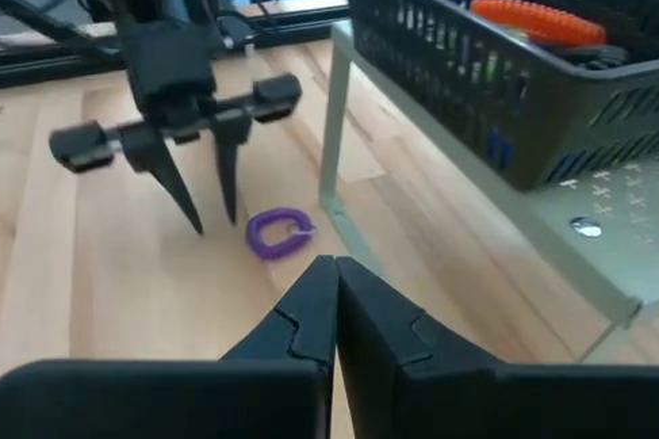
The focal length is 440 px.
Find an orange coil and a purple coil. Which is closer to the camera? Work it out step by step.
Orange coil: at (551, 26), depth ~ 18.9 cm
Purple coil: at (286, 214), depth ~ 36.2 cm
Depths: 18.9 < 36.2
Answer: orange coil
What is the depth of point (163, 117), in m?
0.313
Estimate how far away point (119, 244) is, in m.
0.345
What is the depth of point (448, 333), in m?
0.066
